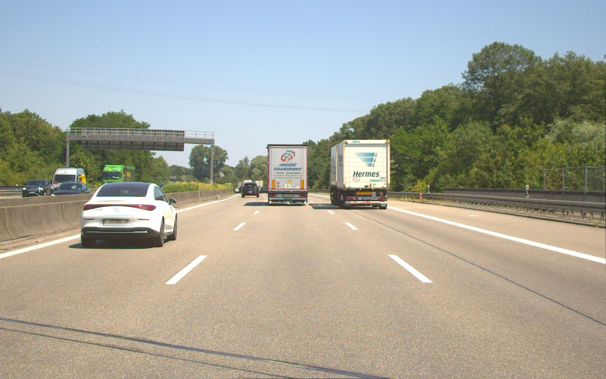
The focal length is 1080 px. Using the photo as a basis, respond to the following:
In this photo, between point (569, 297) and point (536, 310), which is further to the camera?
point (569, 297)

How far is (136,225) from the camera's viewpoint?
21.7 m

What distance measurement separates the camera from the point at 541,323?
476 inches

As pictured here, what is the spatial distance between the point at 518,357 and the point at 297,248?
54.0 feet

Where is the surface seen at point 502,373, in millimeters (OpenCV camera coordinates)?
(1654, 1527, 8872)

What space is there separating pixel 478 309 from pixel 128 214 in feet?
33.0

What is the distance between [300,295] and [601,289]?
4.50 meters

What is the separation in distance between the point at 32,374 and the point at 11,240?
1676 cm

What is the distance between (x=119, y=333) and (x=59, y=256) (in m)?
11.7

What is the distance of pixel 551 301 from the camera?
14.5 meters

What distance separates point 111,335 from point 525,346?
4185 mm

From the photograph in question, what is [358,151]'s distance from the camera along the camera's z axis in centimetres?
5829

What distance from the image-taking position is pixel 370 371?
9.01 metres

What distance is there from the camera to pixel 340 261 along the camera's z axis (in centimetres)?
2156

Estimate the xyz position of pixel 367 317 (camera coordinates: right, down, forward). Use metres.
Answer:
(0.78, 1.54, 12.69)

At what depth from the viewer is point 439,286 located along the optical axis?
1630 centimetres

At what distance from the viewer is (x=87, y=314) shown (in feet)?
42.5

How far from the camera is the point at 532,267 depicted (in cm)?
2022

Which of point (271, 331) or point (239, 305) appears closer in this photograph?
point (271, 331)

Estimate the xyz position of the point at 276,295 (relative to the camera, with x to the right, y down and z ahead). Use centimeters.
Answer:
(-34, 153, 1517)

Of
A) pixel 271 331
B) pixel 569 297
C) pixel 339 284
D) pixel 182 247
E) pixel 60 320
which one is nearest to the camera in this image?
pixel 271 331

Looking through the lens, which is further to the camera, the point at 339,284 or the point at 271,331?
the point at 339,284

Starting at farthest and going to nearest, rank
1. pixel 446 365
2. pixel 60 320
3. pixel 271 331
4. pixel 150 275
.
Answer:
1. pixel 150 275
2. pixel 60 320
3. pixel 271 331
4. pixel 446 365
